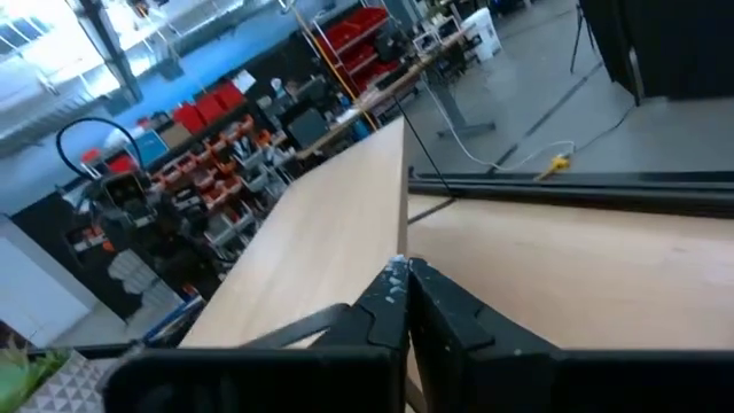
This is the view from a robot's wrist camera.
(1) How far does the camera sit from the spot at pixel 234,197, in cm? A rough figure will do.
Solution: It's roughly 255 cm from the lens.
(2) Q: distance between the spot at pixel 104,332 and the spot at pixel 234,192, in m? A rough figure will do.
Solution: roughly 3.41 m
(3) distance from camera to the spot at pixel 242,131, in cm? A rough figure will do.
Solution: Looks like 246 cm.
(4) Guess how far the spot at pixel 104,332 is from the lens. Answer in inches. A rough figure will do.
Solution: Roughly 175 in from the viewpoint.
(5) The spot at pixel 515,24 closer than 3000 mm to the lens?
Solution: Nope
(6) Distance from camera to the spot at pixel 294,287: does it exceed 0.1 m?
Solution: Yep
